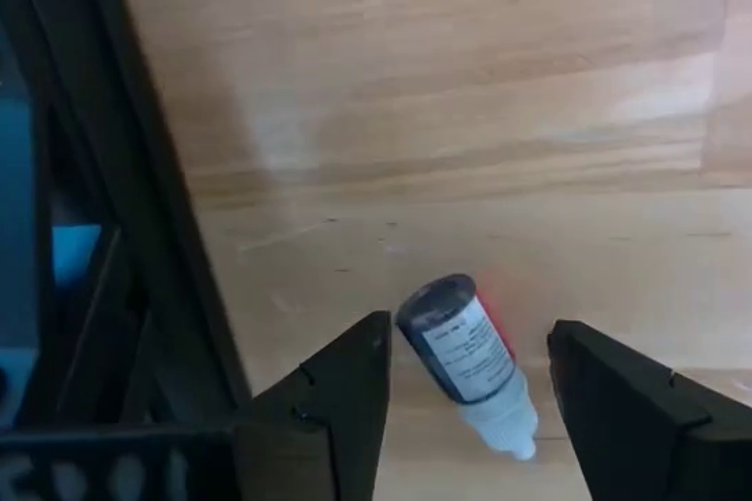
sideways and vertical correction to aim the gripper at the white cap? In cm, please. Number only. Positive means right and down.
[+0.7, +1.9]
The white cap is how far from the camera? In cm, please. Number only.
10.9
